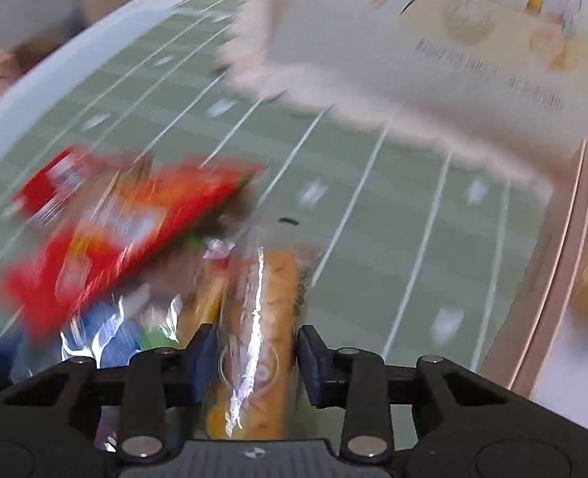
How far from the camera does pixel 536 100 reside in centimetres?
21.8

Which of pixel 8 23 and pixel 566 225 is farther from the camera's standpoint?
pixel 8 23

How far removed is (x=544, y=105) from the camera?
0.217 metres

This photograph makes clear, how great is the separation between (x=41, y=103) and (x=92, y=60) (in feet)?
0.253

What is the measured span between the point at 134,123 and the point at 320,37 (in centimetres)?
16.0

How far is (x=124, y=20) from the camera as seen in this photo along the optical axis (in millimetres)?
388

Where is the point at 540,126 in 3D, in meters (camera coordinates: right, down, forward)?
(0.178, -0.079, 0.223)

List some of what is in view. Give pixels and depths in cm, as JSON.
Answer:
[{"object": "pale box wall", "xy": [558, 282], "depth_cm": 13.3}, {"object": "blurred red packet", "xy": [127, 231], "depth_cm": 17.9}]

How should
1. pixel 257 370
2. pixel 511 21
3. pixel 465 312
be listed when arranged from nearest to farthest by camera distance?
pixel 257 370 < pixel 465 312 < pixel 511 21

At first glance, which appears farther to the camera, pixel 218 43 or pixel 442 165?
pixel 218 43

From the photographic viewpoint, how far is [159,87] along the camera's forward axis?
292 mm

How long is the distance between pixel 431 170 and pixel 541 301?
0.124 meters

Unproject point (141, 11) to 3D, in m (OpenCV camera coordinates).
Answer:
(-0.189, -0.297, 0.402)

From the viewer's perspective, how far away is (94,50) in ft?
1.133

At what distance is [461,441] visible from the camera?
0.057 meters

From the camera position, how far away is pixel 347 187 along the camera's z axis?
229mm

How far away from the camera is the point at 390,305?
0.188 metres

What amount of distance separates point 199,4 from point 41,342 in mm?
421
